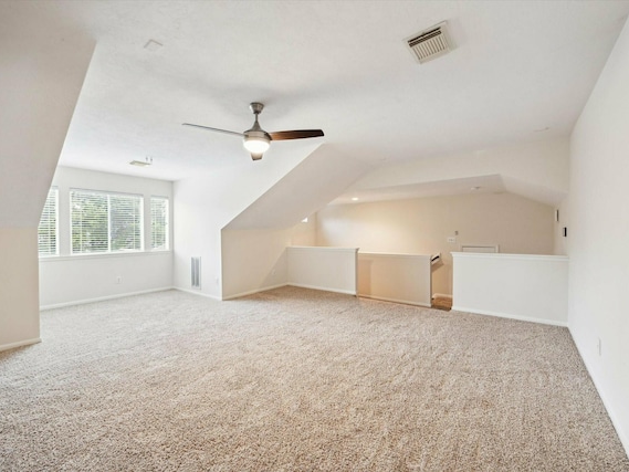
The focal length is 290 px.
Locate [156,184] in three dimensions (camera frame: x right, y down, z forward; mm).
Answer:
(-3422, -1122, 6229)

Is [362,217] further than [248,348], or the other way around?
[362,217]

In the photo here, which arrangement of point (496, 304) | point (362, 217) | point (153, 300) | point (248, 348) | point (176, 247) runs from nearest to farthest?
point (248, 348) → point (496, 304) → point (153, 300) → point (176, 247) → point (362, 217)

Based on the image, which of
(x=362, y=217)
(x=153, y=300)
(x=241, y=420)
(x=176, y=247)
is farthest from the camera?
(x=362, y=217)

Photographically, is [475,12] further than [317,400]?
No

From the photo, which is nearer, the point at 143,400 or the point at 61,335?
the point at 143,400

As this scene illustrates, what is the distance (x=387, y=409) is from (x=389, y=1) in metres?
2.60

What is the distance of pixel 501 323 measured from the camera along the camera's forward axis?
4122mm

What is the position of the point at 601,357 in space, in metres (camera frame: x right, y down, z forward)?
(2.21, 0.94, 2.36)

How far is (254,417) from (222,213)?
13.0ft

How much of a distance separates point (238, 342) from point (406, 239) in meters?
5.87

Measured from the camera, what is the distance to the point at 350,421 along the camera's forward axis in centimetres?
204

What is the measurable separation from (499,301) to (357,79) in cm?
383

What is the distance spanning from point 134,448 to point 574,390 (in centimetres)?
327

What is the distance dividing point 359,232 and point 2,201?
7.50 meters

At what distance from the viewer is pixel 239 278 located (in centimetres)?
581

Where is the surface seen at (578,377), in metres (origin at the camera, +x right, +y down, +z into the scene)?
(2.30, 1.23, 2.66)

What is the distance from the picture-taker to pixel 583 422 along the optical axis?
6.78 ft

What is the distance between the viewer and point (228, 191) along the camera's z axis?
5311 millimetres

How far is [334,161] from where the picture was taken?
4.71 metres

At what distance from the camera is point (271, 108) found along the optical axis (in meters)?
2.90

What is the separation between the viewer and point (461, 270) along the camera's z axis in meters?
4.75

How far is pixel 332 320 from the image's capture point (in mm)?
4318
